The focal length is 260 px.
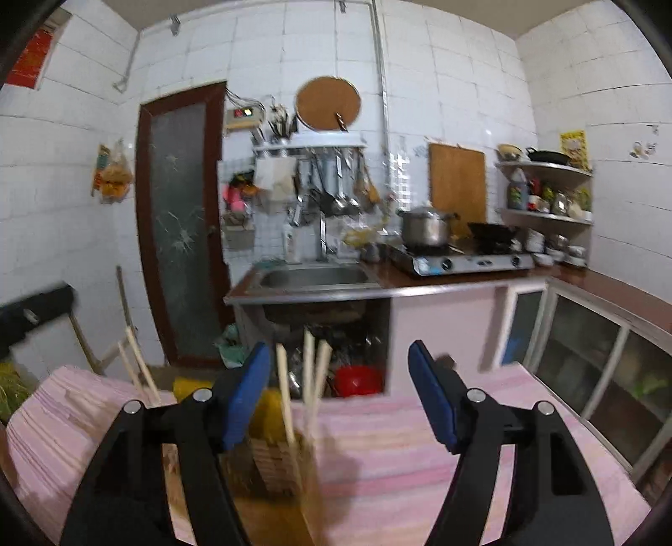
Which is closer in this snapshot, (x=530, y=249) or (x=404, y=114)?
(x=404, y=114)

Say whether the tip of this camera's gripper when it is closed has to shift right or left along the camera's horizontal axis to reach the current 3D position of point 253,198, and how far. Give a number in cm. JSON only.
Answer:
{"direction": "left", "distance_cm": 45.4}

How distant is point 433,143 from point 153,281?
1.96 m

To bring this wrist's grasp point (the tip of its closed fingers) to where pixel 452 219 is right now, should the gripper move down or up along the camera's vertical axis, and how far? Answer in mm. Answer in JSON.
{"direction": "up", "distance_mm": 287}

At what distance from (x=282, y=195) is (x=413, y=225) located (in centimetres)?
65.3

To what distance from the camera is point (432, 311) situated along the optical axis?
3.301 feet

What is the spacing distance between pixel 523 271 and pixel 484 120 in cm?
106.6

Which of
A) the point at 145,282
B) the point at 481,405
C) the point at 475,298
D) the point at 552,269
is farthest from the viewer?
the point at 145,282

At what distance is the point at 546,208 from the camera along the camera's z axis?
3.892 ft

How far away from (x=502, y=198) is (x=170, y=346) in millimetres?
2529

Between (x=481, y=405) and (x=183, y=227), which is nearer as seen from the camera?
(x=481, y=405)

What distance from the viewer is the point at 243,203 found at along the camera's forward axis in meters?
1.29

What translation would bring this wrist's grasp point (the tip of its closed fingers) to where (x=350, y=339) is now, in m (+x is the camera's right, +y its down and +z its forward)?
(0.072, 0.298, 1.194)

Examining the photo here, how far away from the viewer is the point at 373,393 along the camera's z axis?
1114 millimetres

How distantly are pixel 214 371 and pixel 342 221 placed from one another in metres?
1.30

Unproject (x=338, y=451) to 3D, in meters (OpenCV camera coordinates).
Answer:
(0.002, 0.224, 0.275)

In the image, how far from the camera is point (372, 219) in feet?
4.55

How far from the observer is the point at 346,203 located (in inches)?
49.88

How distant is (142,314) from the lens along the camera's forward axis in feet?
4.66

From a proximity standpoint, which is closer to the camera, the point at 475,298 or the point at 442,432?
the point at 442,432

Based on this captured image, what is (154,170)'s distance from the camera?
1.21 metres

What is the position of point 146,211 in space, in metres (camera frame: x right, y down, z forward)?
(-1.197, -0.401, 1.266)

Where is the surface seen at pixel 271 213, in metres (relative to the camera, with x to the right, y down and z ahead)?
(-0.355, -0.338, 1.347)

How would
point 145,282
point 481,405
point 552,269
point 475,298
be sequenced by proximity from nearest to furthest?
point 481,405
point 475,298
point 552,269
point 145,282

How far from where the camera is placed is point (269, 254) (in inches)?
55.26

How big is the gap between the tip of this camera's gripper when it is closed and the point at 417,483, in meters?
0.24

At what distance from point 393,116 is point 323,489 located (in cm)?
161.0
